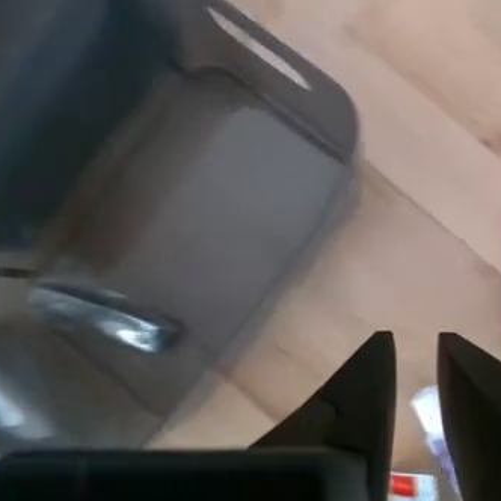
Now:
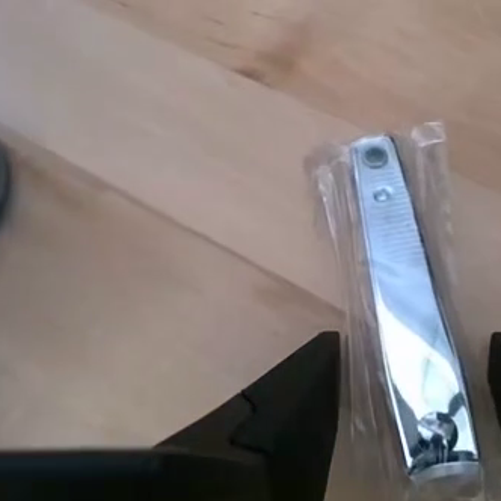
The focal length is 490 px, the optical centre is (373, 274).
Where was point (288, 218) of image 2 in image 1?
[494, 232]
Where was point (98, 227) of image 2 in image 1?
[399, 215]
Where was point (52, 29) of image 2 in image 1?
[375, 85]
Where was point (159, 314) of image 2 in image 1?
[426, 267]
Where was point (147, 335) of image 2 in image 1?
[420, 275]
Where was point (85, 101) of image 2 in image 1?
[394, 139]
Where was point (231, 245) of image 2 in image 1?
[464, 240]
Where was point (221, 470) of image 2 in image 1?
on the gripper
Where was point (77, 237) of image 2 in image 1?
[389, 219]
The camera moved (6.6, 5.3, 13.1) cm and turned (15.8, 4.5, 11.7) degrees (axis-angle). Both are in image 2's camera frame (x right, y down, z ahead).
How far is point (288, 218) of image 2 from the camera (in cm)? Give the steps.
Match in image 1: (494, 232)
Lens distortion: small
With the camera's turn undone = (494, 232) rotated by (-15.8, -4.5, -11.7) degrees = (458, 347)
Shift in x = 458 − 288 = 170 px
Pixels from centre = 458 − 373 = 85 px
Depth = (focal length × move right − pixels from centre × move ahead) ÷ shift = (490 × 6.6 − 85 × 13.1) ÷ 170 = (3234 − 1113.5) ÷ 170 = 2120.5 ÷ 170 = 12.5 cm
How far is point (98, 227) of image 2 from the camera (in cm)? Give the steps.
Match in image 1: (399, 215)
Lens distortion: small
With the camera's turn undone = (399, 215) rotated by (-15.8, -4.5, -11.7) degrees = (362, 350)
Shift in x = 362 − 98 = 264 px
Pixels from centre = 362 − 373 = -11 px
Depth = (focal length × move right − pixels from centre × move ahead) ÷ shift = (490 × 6.6 − (-11) × 13.1) ÷ 264 = (3234 − (-144.1)) ÷ 264 = 3378.1 ÷ 264 = 12.8 cm
